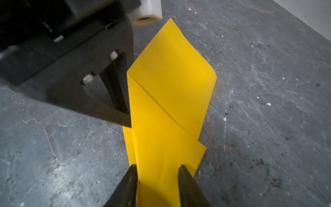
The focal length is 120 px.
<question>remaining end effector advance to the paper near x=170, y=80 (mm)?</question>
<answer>56 millimetres or so.</answer>
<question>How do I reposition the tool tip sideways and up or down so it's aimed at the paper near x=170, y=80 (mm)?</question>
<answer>Roughly 14 millimetres right and 53 millimetres up.</answer>
